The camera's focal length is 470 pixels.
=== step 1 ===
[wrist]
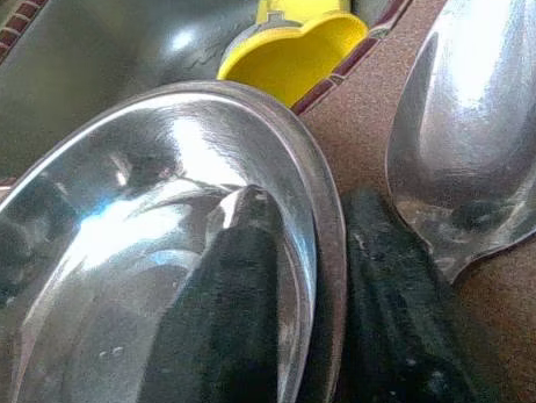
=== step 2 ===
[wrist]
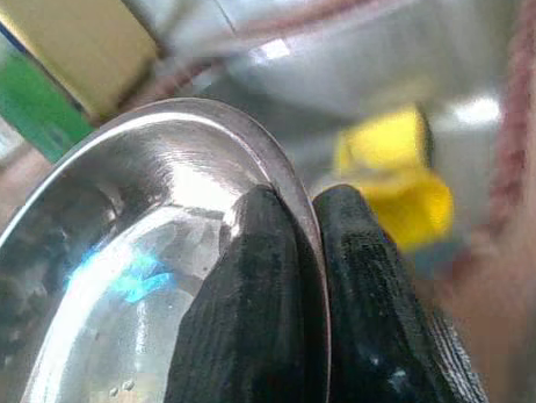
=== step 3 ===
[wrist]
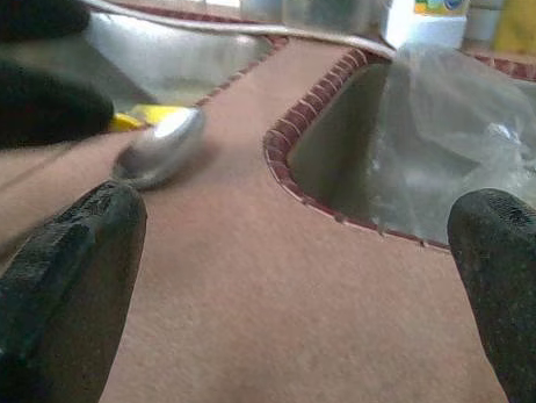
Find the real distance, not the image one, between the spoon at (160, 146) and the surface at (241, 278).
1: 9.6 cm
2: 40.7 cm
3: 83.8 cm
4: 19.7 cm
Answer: 1
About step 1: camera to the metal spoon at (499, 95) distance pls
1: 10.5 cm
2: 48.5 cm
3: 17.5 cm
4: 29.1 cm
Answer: 1
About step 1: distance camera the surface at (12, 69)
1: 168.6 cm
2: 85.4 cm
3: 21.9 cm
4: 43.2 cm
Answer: 4
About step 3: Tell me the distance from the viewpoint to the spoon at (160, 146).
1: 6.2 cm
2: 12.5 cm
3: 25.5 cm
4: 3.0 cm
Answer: 3
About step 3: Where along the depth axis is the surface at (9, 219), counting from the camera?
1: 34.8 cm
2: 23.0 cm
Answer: 2
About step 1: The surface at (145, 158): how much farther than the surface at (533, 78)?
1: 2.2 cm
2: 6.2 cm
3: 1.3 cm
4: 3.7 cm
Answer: 2
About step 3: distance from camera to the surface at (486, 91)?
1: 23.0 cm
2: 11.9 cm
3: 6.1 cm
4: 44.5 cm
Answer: 4
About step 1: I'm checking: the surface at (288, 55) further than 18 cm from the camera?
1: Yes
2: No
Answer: 1
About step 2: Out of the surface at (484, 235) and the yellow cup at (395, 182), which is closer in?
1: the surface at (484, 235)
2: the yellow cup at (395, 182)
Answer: 1
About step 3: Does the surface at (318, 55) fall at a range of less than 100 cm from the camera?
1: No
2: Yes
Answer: 2
